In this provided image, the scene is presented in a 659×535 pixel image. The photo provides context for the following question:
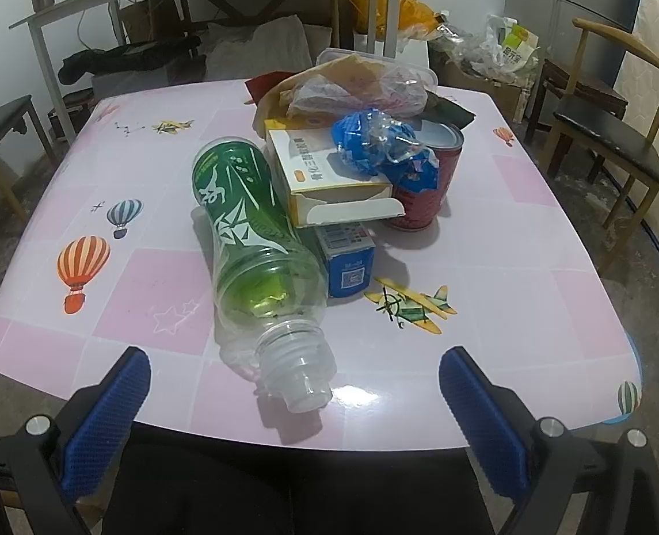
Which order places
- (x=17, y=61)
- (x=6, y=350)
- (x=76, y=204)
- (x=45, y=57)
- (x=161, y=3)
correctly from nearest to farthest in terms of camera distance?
(x=6, y=350)
(x=76, y=204)
(x=45, y=57)
(x=17, y=61)
(x=161, y=3)

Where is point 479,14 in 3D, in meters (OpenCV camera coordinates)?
(0.960, -1.504, 1.604)

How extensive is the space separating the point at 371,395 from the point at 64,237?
0.31 m

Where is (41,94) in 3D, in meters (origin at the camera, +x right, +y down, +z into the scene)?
(-1.394, -0.854, 1.152)

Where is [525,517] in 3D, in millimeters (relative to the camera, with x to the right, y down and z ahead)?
(37, 45, 45)

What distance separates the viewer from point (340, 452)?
0.607 ft

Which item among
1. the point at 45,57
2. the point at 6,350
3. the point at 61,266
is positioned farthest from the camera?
the point at 45,57

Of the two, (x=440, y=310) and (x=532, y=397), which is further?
(x=440, y=310)

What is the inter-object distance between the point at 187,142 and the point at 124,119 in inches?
6.93

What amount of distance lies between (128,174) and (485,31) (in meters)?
2.23

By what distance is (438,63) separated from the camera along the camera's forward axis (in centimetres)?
147.7

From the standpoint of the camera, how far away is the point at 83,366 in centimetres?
19.6

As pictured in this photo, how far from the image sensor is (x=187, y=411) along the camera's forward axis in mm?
188

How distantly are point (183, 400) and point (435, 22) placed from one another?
2.01 m

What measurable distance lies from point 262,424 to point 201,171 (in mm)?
196

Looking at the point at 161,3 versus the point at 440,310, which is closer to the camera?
the point at 440,310

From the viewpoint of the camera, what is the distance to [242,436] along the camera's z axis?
182 mm

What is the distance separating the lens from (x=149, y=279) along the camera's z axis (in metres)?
0.25

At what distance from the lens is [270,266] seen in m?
0.21

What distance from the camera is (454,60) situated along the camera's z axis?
132.9 cm

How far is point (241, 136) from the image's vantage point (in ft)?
1.34

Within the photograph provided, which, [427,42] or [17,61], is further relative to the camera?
[427,42]

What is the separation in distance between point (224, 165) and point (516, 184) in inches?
12.54
